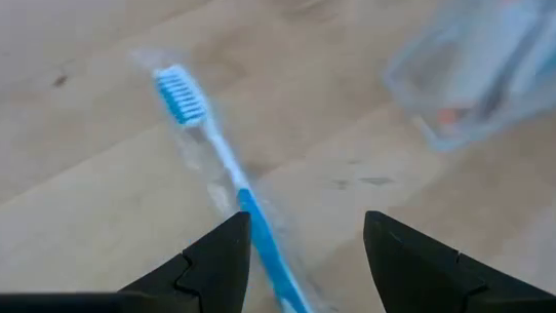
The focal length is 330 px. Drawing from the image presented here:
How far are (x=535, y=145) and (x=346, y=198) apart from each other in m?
0.119

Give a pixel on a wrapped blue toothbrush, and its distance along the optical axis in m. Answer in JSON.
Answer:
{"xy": [223, 171], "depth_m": 0.152}

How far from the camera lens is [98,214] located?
13.9 cm

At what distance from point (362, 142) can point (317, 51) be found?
54 millimetres

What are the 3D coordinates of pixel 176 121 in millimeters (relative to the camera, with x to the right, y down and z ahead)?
(-47, -16, 153)

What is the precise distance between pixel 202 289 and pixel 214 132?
0.337 feet

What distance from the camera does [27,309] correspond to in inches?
1.38

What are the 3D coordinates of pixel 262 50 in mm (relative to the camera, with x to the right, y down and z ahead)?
(-8, -54, 172)

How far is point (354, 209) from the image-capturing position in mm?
158

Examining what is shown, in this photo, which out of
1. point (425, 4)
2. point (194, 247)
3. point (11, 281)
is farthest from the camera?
point (425, 4)

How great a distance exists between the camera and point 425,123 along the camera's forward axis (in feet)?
0.581

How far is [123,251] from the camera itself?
136mm

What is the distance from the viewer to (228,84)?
0.537 feet

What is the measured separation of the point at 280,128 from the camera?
16.2 centimetres

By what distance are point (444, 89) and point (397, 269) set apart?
0.448 ft

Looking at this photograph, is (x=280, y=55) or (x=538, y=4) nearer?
(x=280, y=55)

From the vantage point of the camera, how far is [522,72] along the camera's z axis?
198mm
